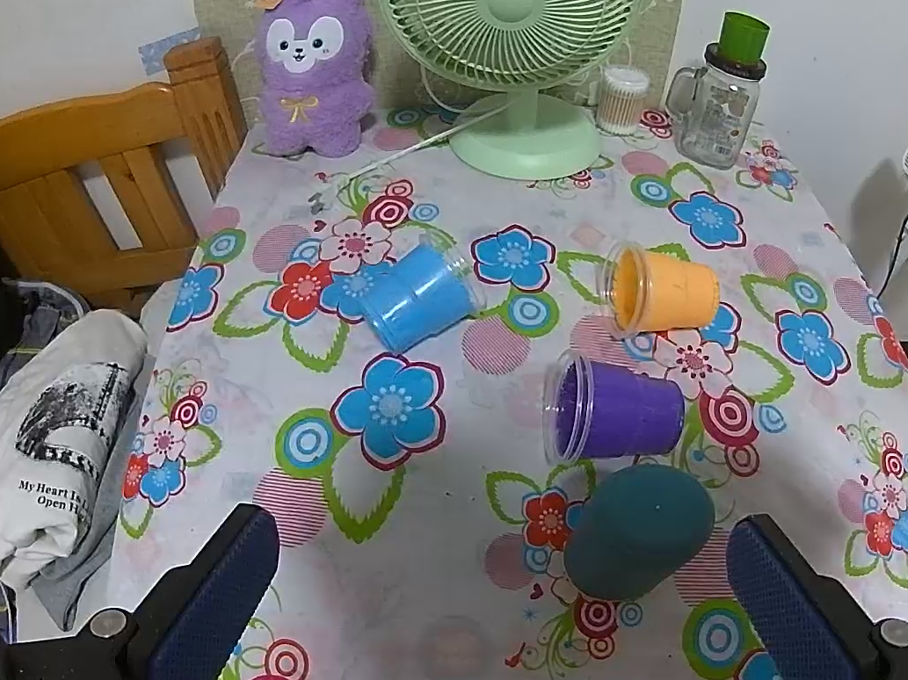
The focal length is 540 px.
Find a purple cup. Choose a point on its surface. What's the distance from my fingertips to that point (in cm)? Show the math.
Where the fingertips would meet: at (497, 494), depth ≈ 13.1 cm
Purple cup: at (617, 406), depth ≈ 32.6 cm
Ahead = object depth - fingertip depth = 32.6 - 13.1 = 19.5 cm
Right of the fingertips ≈ 7.3 cm
Down from the fingertips ≈ -0.2 cm
Straight-line distance = √(ahead² + right² + down²) = √(19.5² + 7.3² + (-0.2)²) = 20.8 cm
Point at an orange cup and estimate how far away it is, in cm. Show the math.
Pixel: (660, 287)
Opposite edges: (664, 253), (664, 333)
Apparent span = 333 - 253 = 80 px
Actual span ≈ 6.3 cm
Depth = focal length × actual span / apparent span = 540 × 6.3 / 80 = 42.5 cm
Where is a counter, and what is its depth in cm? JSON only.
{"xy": [889, 408], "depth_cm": 39.9}
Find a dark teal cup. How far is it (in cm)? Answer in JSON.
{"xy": [636, 530], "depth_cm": 23.7}
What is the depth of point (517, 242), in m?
0.499
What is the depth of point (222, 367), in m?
0.408
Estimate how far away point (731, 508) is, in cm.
35.1
